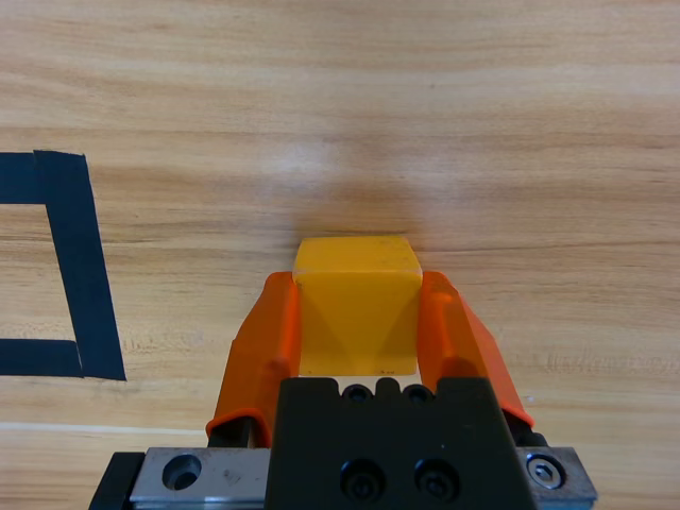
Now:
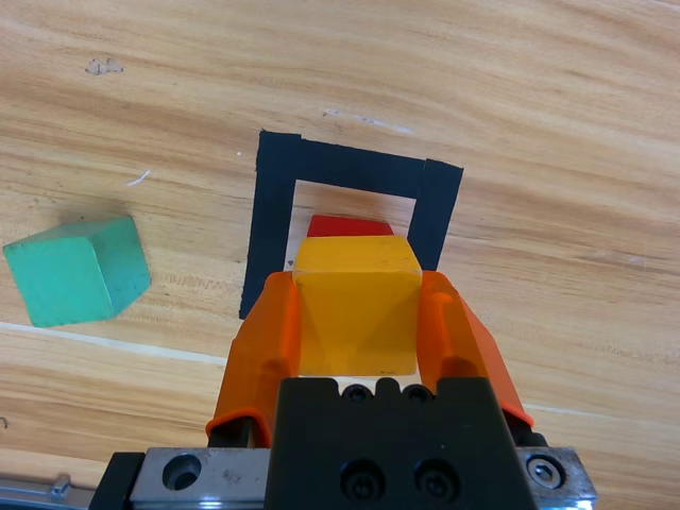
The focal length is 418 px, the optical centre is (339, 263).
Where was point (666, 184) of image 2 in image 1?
[365, 129]
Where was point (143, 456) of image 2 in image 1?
on the gripper
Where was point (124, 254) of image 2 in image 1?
out of view
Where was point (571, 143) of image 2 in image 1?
[209, 96]
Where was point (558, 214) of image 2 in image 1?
[232, 194]
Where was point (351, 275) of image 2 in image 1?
moved
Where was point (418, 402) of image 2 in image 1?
on the gripper
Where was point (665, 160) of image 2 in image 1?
[351, 96]
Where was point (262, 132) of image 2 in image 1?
out of view
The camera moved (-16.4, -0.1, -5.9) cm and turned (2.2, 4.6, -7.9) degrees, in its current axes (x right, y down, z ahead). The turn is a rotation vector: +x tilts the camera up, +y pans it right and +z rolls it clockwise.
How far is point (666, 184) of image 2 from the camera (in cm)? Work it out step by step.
In image 1: (365, 129)
Lens distortion: small
With the camera's turn undone = (365, 129) rotated by (-2.2, -4.6, 7.9) degrees = (348, 149)
Disparity in x = 348 - 666 = -318 px
Pixels from centre = 348 - 339 = 9 px
Depth = (focal length × move right - pixels from centre × move ahead) / disparity = (418 × (-16.4) - 9 × (-5.9)) / (-318) = (-6855.2 - (-53.1)) / (-318) = -6802.1 / (-318) = 21.4 cm
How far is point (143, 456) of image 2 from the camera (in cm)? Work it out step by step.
In image 1: it moves with the camera, so can't triangulate
Depth ≈ 8.1 cm
